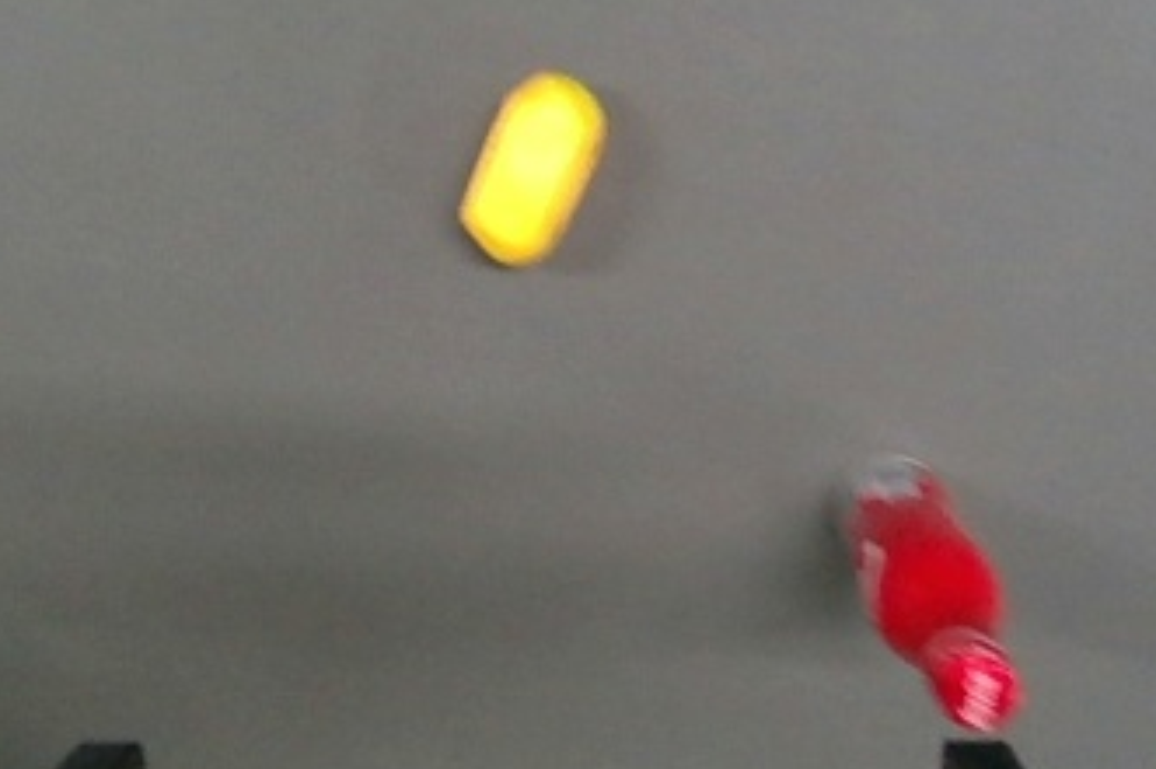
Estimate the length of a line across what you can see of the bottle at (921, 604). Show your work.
True size ≈ 5.1 cm
Edge pixels: (877, 631), (988, 564)
Size in the image = √((988 − 877)² + (631 − 564)²) = 130 px
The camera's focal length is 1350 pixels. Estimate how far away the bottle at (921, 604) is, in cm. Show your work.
Distance = focal length × true size / size in the image = 1350 × 5.1 / 130 = 53.0 cm
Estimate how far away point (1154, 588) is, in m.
0.640
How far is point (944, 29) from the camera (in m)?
0.592
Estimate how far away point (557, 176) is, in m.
0.561
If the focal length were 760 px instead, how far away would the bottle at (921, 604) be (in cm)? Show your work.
Distance = focal length × true size / size in the image = 760 × 5.1 / 130 = 29.8 cm
